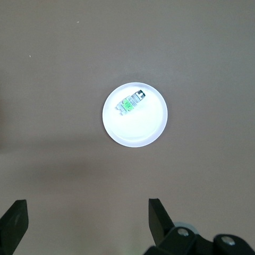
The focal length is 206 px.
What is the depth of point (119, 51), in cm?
58.1
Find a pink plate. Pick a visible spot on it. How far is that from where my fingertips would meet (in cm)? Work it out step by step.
Where the fingertips would meet: at (88, 203), depth ≈ 16.4 cm
Pink plate: at (143, 133), depth ≈ 60.2 cm
Ahead = object depth - fingertip depth = 60.2 - 16.4 = 43.8 cm
Right of the fingertips ≈ 13.2 cm
Down from the fingertips ≈ -4.4 cm
Straight-line distance = √(ahead² + right² + down²) = √(43.8² + 13.2² + (-4.4)²) = 46.0 cm
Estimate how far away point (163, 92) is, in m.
0.591
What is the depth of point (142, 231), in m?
0.643
